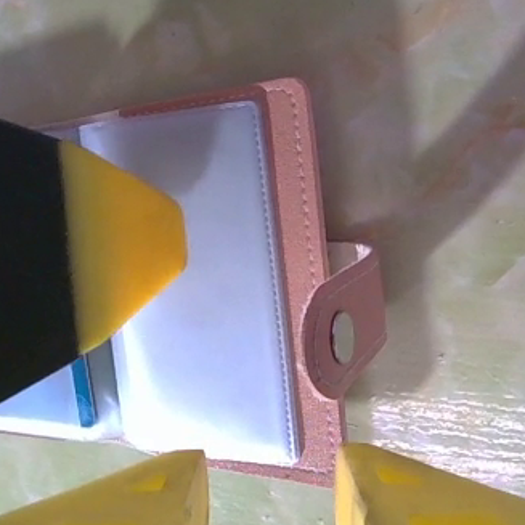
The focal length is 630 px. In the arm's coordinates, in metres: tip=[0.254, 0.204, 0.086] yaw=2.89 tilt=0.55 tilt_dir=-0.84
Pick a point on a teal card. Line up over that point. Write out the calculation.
Teal card: at (82, 394)
Where the gripper would land: (404, 336)
Error right in the picture ≈ -0.095 m
Error up in the picture ≈ -0.024 m
Picture right, in the arm's axes = (cos(yaw), sin(yaw)) = (cos(2.89), sin(2.89)) = (-0.969, 0.249)
Picture up, in the arm's axes = (-sin(yaw), cos(yaw)) = (-0.249, -0.969)
Move = error right * picture right + error up * picture up = -0.095 * (-0.969, 0.249) + (-0.024) * (-0.249, -0.969) = (0.098, 0.000) m
Target = tip + move = (0.254, 0.204) + (0.098, 0.000) = (0.352, 0.204) m
Distance to move = sqrt(0.098^2 + 0.000^2) = 0.098 m
Already lined up (within 0.02 m)? 0.098 >= 0.02, so no
